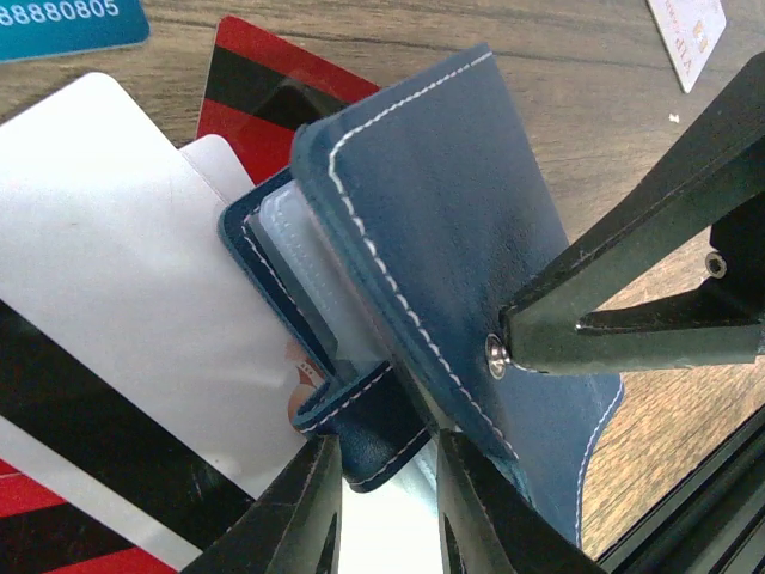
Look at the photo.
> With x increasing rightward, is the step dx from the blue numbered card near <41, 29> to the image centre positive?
Yes.
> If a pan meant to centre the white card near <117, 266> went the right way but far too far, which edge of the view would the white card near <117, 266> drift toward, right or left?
Right.
